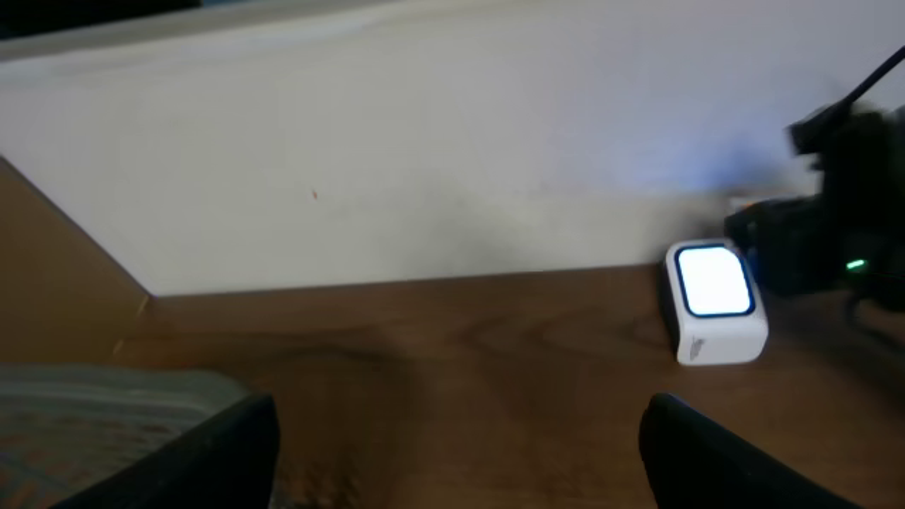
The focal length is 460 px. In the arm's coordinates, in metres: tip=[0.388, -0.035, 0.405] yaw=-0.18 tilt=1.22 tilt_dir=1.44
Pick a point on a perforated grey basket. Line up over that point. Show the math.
Perforated grey basket: pixel (89, 416)
Going straight down, the gripper lands: below the image
Offset right in the image ≈ -0.268 m
Offset up in the image ≈ 0.089 m
Image right, in the arm's axes = (cos(yaw), sin(yaw)) = (cos(-0.18), sin(-0.18)) = (0.984, -0.179)
Image up, in the arm's axes = (-sin(yaw), cos(yaw)) = (0.179, 0.984)
Move = offset right × image right + offset up × image up = -0.268 × (0.984, -0.179) + 0.089 × (0.179, 0.984) = (-0.248, 0.136) m
Target = tip + move = (0.388, -0.035) + (-0.248, 0.136) = (0.140, 0.101) m
Distance to move = √((-0.248)² + 0.136²) = 0.283 m
Lined up before the move (within 0.02 m)? 0.283 ≥ 0.02, so no
